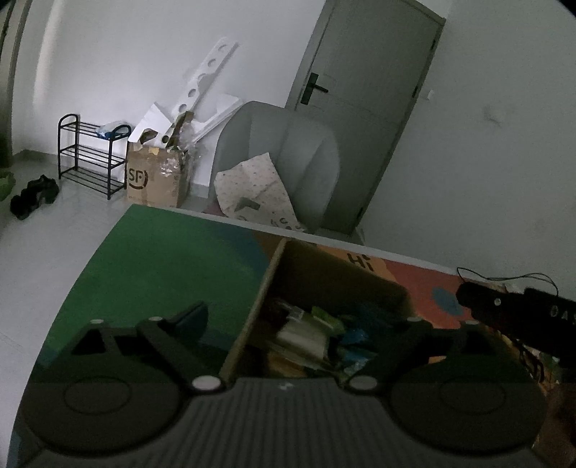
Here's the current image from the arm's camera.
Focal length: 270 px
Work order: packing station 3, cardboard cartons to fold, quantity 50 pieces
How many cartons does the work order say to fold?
50 pieces
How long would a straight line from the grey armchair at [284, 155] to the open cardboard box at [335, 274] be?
810 mm
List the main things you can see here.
An open box of items, a table, a grey chair, a black rack, a brown paper bag or carton, a door and a black gripper.
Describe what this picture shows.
A black gripper is held over a table with an open cardboard box of mixed items on it, in a room with pale walls and a grey door.
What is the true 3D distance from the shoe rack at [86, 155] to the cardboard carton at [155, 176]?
806 mm
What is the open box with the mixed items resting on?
The table
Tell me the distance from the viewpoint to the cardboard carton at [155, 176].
1508 mm
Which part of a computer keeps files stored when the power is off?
The storage drive
